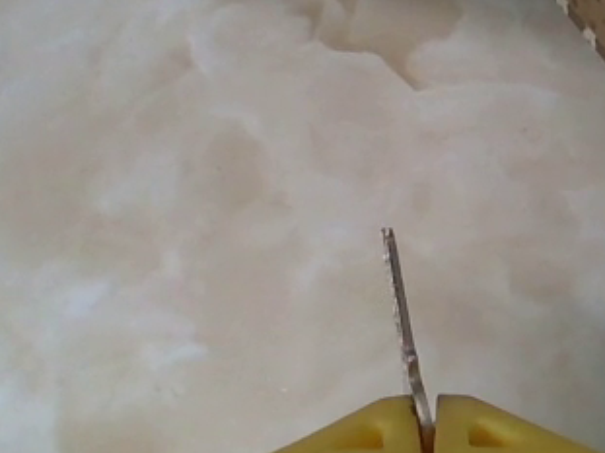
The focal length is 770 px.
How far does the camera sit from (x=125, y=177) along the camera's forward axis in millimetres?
194

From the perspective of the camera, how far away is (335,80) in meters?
0.182

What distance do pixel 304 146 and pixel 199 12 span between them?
0.199ft

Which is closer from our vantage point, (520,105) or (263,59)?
(520,105)

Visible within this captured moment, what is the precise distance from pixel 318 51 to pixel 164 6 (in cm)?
5.5

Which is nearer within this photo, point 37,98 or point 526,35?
point 526,35

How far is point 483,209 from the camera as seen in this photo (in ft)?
0.500

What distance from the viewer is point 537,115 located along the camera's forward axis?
15.7cm

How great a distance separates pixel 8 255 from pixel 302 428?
0.299ft

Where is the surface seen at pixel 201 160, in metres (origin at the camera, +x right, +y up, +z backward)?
(-0.024, 0.016, -0.187)

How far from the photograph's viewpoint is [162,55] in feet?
0.689

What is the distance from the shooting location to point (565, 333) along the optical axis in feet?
0.444

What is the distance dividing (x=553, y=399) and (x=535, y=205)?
38 mm

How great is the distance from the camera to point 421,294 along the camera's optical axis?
150 mm

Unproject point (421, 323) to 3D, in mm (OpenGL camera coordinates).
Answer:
(23, -18, -147)

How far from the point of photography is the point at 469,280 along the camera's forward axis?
0.147m

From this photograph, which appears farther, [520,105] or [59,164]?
[59,164]
